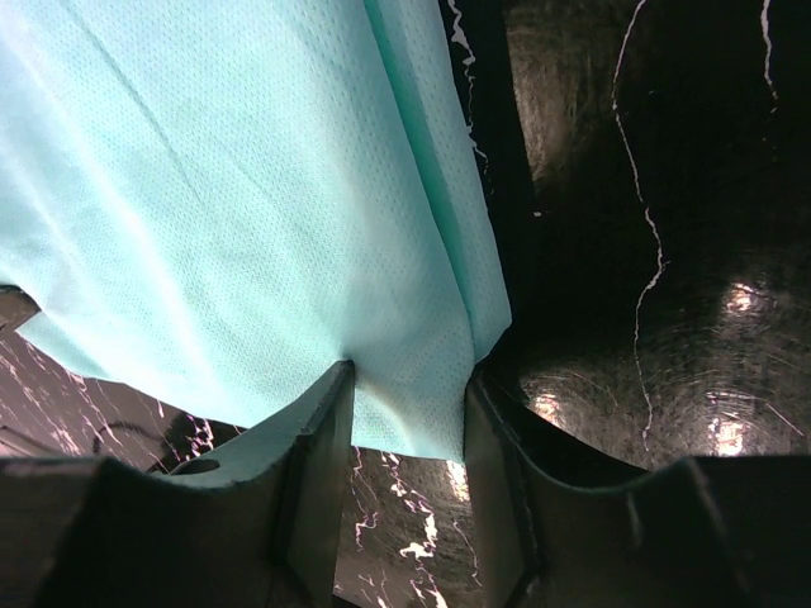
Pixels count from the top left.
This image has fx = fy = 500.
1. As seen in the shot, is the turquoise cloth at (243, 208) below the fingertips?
No.
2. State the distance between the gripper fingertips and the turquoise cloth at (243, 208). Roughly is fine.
7 centimetres.
